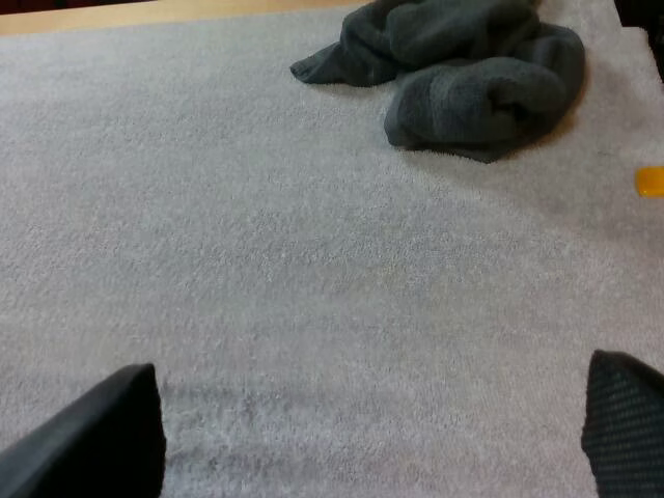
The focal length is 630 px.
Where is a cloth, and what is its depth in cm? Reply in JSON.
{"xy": [508, 78], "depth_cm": 42.0}
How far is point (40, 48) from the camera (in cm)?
72.0
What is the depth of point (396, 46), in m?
0.519
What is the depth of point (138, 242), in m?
0.483
